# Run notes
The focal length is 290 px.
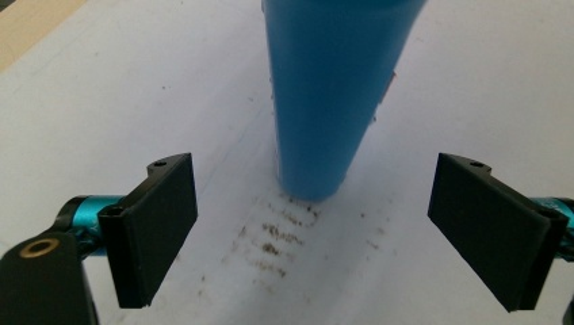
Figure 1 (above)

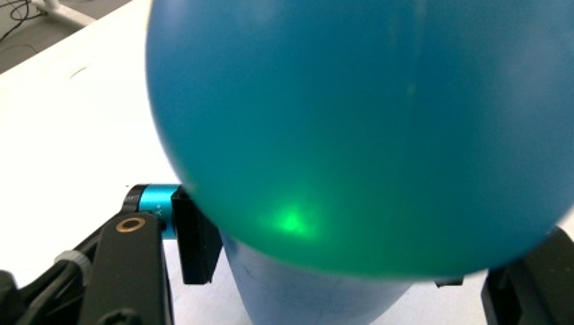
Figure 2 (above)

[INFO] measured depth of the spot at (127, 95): 0.244 m.
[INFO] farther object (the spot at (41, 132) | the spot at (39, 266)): The spot at (41, 132).
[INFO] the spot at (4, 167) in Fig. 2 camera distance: 0.201 m.
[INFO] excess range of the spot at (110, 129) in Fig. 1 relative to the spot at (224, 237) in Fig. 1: 0.029 m.
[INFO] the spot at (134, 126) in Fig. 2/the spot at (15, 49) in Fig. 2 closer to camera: The spot at (134, 126) in Fig. 2.
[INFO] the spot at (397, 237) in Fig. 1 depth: 0.188 m.
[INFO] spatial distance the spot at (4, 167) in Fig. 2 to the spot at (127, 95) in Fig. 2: 0.096 m.
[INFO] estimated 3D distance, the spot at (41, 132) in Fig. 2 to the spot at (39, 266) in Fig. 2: 0.107 m.
